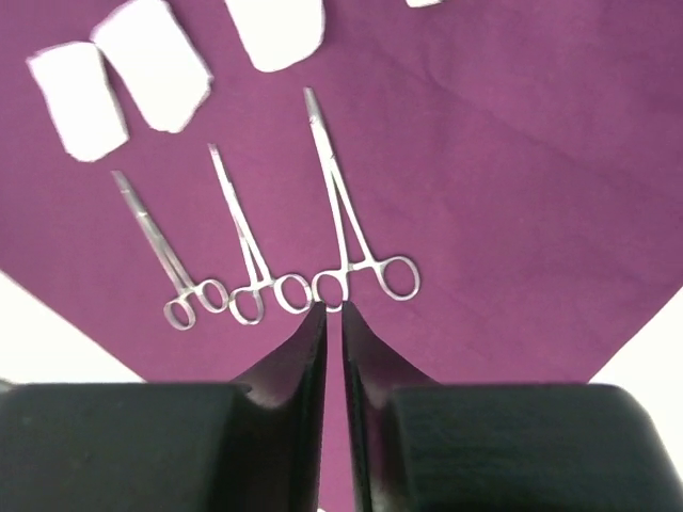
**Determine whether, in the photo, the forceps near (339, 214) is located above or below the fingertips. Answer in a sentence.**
The forceps near (339, 214) appears above the fingertips in the photo.

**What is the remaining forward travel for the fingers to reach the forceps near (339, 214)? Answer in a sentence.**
Depth-wise, along the approach, the forceps near (339, 214) lies in front of the fingers by 10.5 centimetres.

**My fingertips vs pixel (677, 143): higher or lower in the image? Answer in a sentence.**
In the image, the fingertips appear lower than pixel (677, 143).

